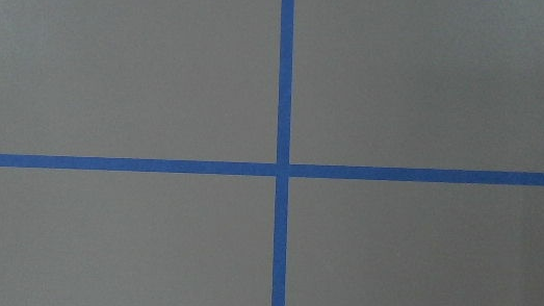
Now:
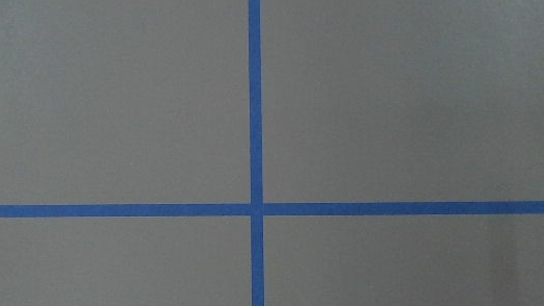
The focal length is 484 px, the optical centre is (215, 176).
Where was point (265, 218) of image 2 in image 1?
[291, 179]
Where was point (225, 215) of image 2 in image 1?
[249, 175]
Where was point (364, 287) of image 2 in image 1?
[390, 255]
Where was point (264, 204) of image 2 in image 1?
[290, 165]
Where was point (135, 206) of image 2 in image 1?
[155, 162]
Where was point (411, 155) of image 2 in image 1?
[446, 120]
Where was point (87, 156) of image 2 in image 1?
[107, 107]
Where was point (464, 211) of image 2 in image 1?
[498, 181]
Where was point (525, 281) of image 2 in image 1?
out of view
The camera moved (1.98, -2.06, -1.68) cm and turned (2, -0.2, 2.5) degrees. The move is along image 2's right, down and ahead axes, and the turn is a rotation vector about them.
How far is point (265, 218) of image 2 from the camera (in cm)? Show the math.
Match in image 1: (291, 179)
Lens distortion: small
With the camera's turn undone = (291, 179) rotated by (-2, 0.2, -2.5) degrees = (293, 193)
Disparity in x = 293 - 265 = 28 px
Pixels from centre = 293 - 215 = 78 px
Depth = (focal length * move right - pixels from centre * move ahead) / disparity = (484 * 1.98 - 78 * (-1.68)) / 28 = (958.32 - (-131.04)) / 28 = 1089.36 / 28 = 38.9 cm
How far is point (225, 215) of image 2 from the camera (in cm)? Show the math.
Match in image 1: (249, 175)
Lens distortion: small
With the camera's turn undone = (249, 175) rotated by (-2, 0.2, -2.5) degrees = (251, 190)
Disparity in x = 251 - 225 = 26 px
Pixels from centre = 251 - 215 = 36 px
Depth = (focal length * move right - pixels from centre * move ahead) / disparity = (484 * 1.98 - 36 * (-1.68)) / 26 = (958.32 - (-60.48)) / 26 = 1018.8 / 26 = 39.2 cm
